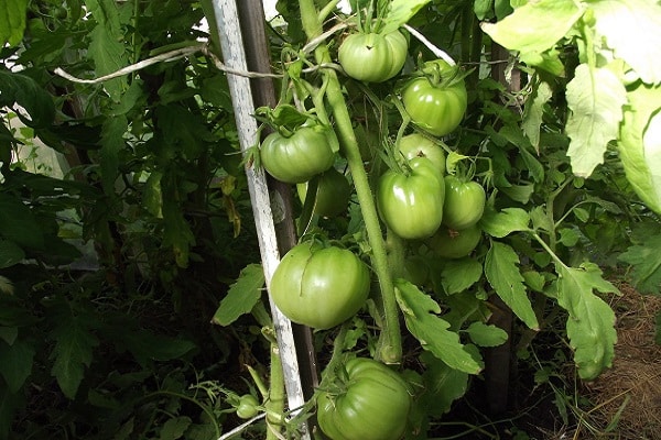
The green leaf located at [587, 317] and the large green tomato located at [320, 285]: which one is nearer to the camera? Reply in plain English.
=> Between the green leaf located at [587, 317] and the large green tomato located at [320, 285], the one closer to the camera is the large green tomato.
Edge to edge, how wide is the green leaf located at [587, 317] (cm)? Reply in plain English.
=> Measured across, the green leaf located at [587, 317] comes to 5.0 cm.
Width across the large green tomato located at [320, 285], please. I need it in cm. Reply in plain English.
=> The large green tomato located at [320, 285] measures 8.6 cm across.
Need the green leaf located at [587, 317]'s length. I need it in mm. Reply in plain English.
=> The length of the green leaf located at [587, 317] is about 115 mm.
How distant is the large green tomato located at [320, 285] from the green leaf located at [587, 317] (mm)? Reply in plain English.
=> The large green tomato located at [320, 285] lies at a distance from the green leaf located at [587, 317] of about 332 mm.
